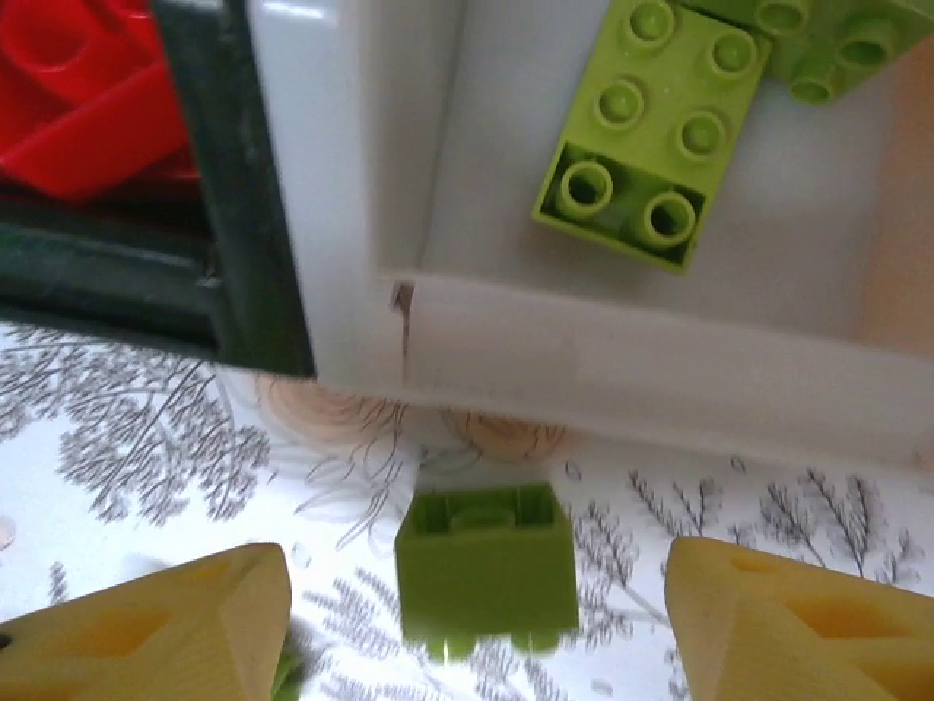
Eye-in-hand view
[request] After spinning the image a half circle, would the green brick seen at column 832, row 43 lie left or right of centre?
[reply] Left.
[request] Compared with the lime green lego seen at column 485, row 558, which side edge of the frame is the green brick seen at column 832, row 43 farther from, left or right?
[reply] Left.
[request] Which of the green brick seen at column 832, row 43 or the lime green lego seen at column 485, row 558 sits with a smaller gap to the image's lower border?
[reply] The lime green lego.
